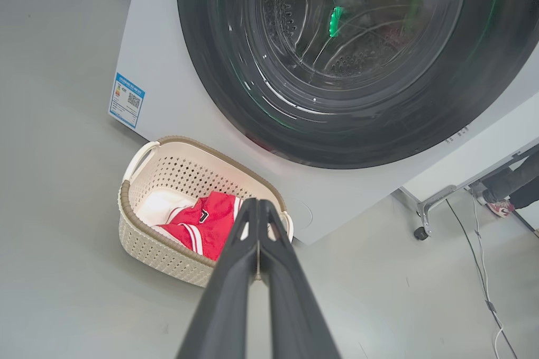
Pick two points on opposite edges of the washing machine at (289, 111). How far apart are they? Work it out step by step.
True size ≈ 67.0 cm
Edge pixels: (109, 111), (484, 111)
Size in pixels = 484 − 109 = 375 px
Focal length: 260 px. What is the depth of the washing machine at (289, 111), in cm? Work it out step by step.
Depth = focal length × true size ÷ size in pixels = 260 × 67.0 ÷ 375 = 46.5 cm
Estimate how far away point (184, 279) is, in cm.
43.1
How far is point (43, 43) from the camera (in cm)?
53.5
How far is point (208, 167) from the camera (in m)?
0.515
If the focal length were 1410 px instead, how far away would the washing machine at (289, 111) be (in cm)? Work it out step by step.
Depth = focal length × true size ÷ size in pixels = 1410 × 67.0 ÷ 375 = 251.9 cm
